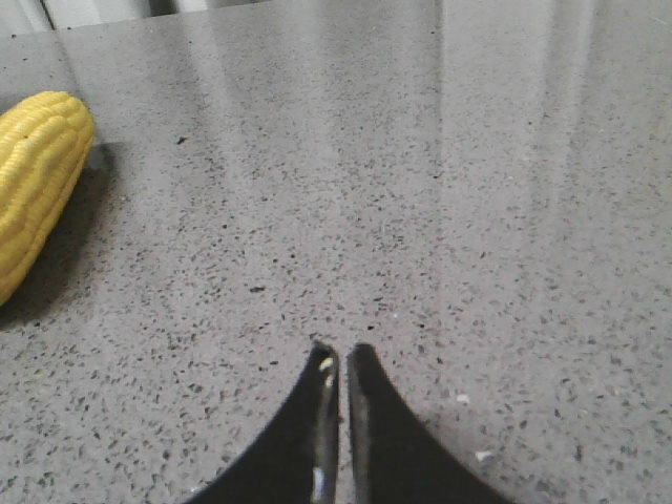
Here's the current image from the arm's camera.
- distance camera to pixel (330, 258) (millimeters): 211
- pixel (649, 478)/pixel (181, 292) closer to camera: pixel (649, 478)
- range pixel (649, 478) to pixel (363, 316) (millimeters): 93
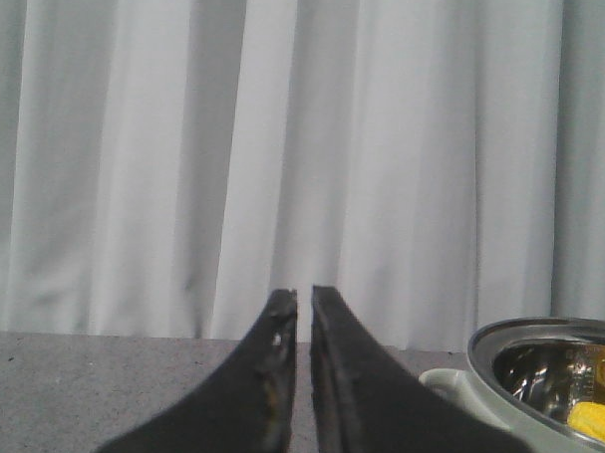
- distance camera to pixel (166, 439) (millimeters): 56
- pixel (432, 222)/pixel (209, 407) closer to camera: pixel (209, 407)
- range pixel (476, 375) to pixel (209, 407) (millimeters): 288
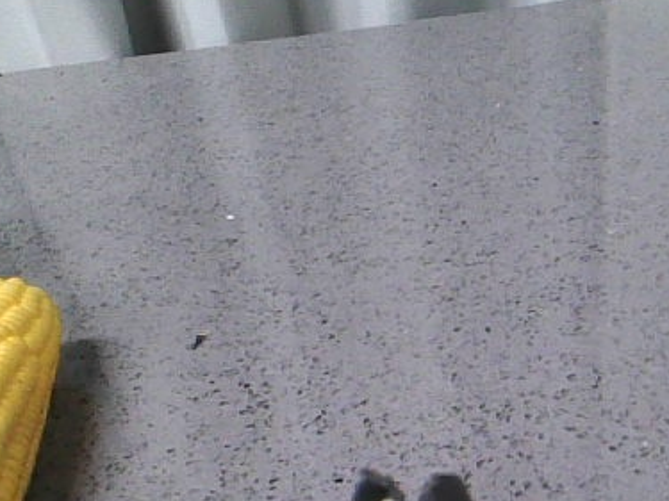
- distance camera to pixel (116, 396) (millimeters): 321
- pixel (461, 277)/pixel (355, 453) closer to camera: pixel (355, 453)
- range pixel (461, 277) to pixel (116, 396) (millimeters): 139
